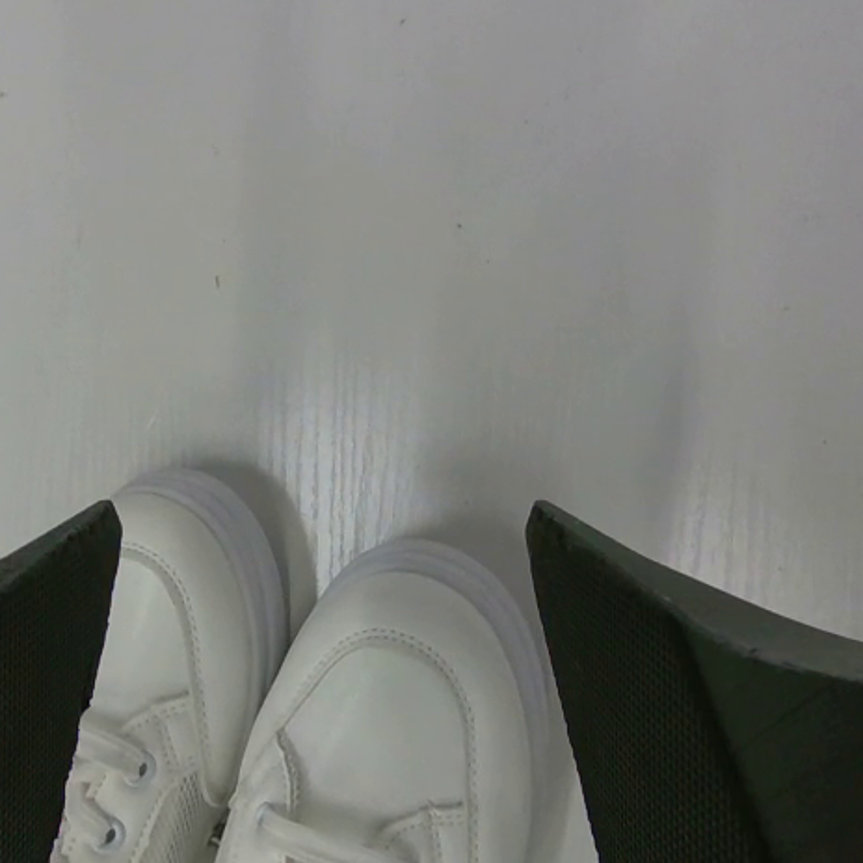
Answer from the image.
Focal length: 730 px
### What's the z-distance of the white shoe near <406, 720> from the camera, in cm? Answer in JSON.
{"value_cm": 19.2}

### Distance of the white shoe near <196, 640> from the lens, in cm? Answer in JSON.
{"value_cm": 21.6}

